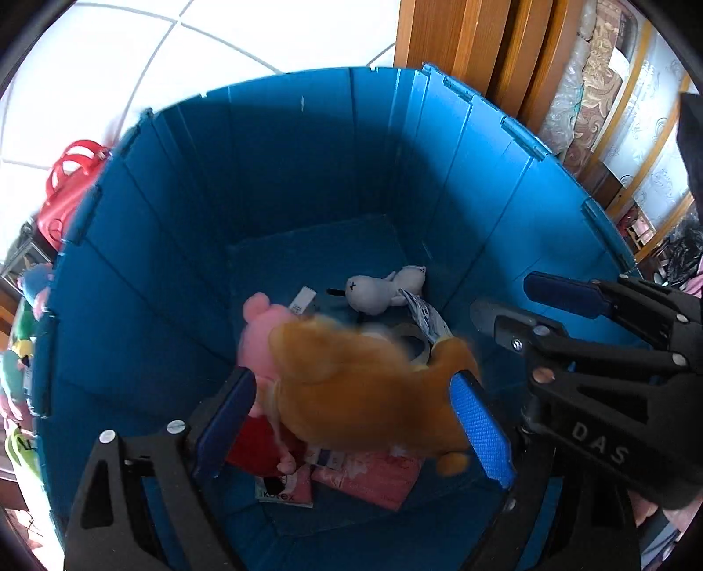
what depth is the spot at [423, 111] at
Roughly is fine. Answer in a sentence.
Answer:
From the viewpoint of this photo, the spot at [423, 111] is 29cm away.
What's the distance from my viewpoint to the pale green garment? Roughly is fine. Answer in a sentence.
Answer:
I can't answer that: there isn't a pale green garment in the photo.
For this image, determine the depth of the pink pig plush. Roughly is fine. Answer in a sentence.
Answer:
The image puts the pink pig plush at a depth of 26cm.
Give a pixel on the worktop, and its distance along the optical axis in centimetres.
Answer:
I can't find the worktop in this picture.
